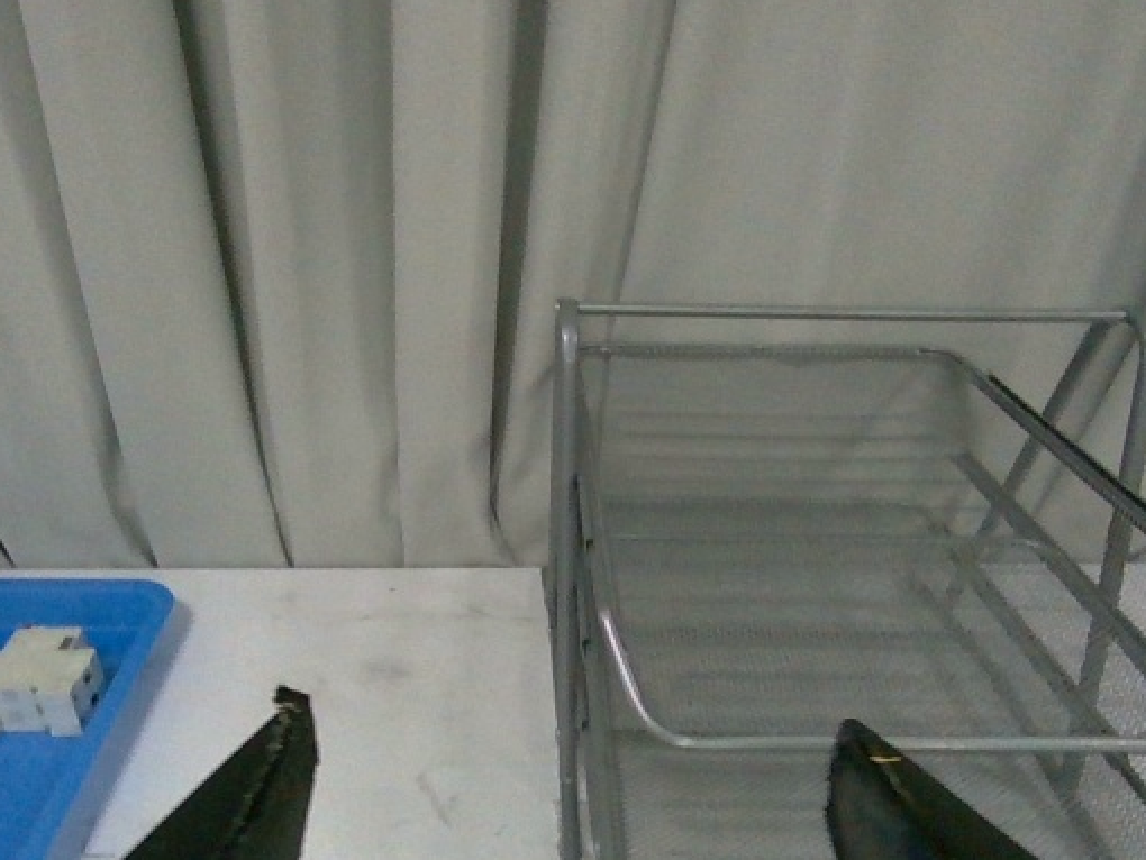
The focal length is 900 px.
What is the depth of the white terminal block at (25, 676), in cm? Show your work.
True span ≈ 6.5 cm
Edges: (24, 629), (27, 731)
Apparent span = √((27 - 24)² + (731 - 629)²) = 102 px
Depth = focal length · true span / apparent span = 900 · 6.5 / 102 = 57.4 cm
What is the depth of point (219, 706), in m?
0.568
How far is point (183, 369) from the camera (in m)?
0.579
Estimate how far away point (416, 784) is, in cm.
51.3
